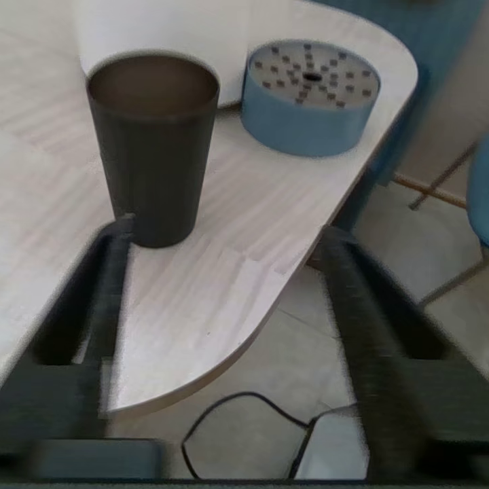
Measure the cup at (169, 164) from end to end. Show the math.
Actual size ≈ 13.9 cm
Edge pixels: (145, 52), (185, 238)
Apparent size = √((185 - 145)² + (238 - 52)²) = 190 px
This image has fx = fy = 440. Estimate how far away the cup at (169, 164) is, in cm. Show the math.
Depth = focal length · actual size / apparent size = 440 · 13.9 / 190 = 32.2 cm
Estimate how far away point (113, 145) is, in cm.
28.5
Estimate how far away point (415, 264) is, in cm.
127.6
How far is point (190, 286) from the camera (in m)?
0.34
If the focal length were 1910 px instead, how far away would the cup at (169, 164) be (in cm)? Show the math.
Depth = focal length · actual size / apparent size = 1910 · 13.9 / 190 = 139.7 cm
